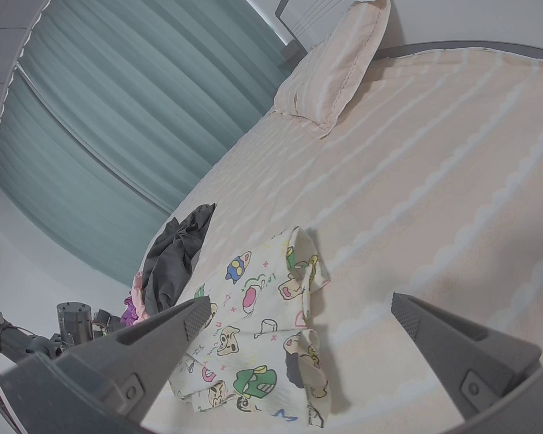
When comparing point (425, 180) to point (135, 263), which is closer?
point (425, 180)

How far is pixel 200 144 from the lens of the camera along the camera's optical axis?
148.9cm

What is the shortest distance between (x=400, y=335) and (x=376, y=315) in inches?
1.13

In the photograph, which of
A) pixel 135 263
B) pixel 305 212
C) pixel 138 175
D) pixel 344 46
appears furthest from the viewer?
pixel 135 263

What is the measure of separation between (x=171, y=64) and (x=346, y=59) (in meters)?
1.41

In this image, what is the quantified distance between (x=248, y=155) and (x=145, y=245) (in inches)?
71.89

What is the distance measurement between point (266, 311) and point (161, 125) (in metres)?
1.66

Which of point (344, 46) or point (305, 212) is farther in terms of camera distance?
point (344, 46)

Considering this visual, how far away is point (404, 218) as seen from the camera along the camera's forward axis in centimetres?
17.7

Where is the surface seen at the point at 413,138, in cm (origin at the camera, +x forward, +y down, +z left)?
(21.7, -11.5, -20.7)

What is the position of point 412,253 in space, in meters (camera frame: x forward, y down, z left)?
(0.153, 0.038, -0.136)

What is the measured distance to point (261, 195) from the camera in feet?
1.51

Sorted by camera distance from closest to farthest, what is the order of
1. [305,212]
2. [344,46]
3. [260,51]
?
[305,212], [344,46], [260,51]

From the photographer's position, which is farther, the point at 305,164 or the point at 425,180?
the point at 305,164

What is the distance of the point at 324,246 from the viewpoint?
0.24 m

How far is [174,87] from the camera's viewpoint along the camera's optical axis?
3.925 ft

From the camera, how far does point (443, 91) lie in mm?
205

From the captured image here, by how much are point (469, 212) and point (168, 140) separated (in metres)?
1.78

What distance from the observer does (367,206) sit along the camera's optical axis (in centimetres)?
22.3

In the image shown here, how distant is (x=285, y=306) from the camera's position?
22.2 cm

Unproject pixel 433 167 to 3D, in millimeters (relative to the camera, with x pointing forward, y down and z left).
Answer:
(175, -58, -195)

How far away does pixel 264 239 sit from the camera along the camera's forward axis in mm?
345

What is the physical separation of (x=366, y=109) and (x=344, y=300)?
0.39 m
